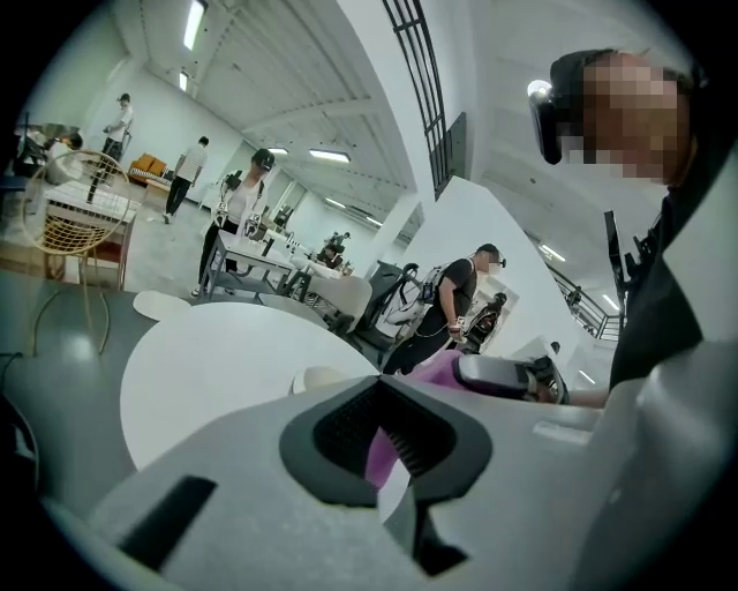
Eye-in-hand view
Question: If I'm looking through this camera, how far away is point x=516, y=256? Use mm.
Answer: Approximately 2881 millimeters.

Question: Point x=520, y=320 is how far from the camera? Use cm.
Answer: The depth is 275.7 centimeters.

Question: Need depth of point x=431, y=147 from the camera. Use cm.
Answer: Around 254.9 centimeters.

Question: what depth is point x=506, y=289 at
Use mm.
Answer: The camera is 2893 millimeters from point x=506, y=289.

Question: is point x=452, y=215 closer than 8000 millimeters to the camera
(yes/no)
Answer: yes

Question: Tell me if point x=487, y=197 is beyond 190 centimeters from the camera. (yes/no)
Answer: yes

